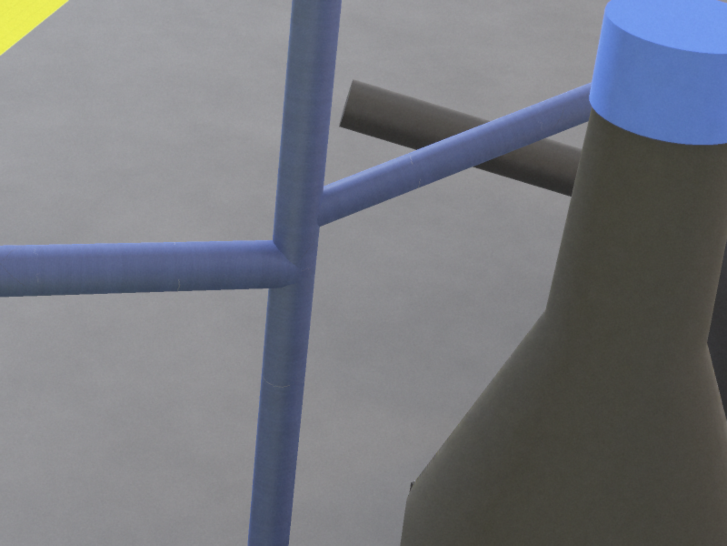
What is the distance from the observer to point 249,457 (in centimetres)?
66.9

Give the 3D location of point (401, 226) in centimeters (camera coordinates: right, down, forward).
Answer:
(2.0, -2.5, 86.3)

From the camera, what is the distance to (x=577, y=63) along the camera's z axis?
1097 millimetres

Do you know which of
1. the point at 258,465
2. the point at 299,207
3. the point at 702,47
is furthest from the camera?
the point at 258,465

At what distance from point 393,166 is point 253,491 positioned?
100 mm

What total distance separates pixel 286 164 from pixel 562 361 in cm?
10.4

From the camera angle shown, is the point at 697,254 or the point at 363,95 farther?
the point at 363,95

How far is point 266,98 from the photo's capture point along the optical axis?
0.993m

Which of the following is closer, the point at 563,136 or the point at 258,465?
the point at 258,465

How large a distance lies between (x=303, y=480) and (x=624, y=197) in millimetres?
388

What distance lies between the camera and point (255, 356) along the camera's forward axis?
73.7 centimetres

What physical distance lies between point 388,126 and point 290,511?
11.55 inches

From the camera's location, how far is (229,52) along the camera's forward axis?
1.052m

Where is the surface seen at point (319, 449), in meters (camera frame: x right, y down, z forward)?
(-0.019, 0.074, 0.679)

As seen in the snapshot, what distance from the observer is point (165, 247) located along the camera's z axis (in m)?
0.387

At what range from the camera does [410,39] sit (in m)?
1.105

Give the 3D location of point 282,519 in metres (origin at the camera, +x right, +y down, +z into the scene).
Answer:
(-0.022, 0.066, 0.437)

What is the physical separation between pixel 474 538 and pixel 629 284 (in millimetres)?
61

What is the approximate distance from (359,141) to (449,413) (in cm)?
28.0

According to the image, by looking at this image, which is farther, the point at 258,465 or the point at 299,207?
the point at 258,465

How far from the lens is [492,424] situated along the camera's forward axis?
32.1cm

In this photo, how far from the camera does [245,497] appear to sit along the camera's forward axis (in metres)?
0.645

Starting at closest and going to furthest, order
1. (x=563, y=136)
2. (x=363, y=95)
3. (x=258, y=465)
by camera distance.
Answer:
(x=258, y=465) < (x=363, y=95) < (x=563, y=136)
